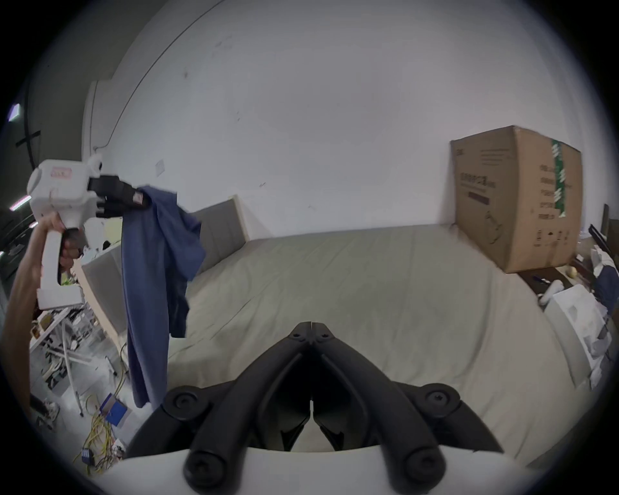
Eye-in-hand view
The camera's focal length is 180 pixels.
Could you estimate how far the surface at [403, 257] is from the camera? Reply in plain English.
The depth is 69cm.
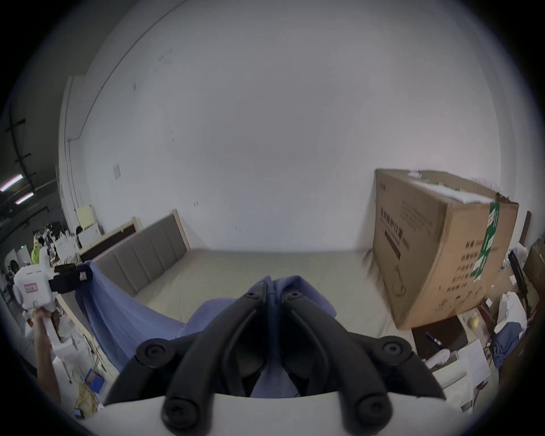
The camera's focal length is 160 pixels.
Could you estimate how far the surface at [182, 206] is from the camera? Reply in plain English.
The depth is 125cm.
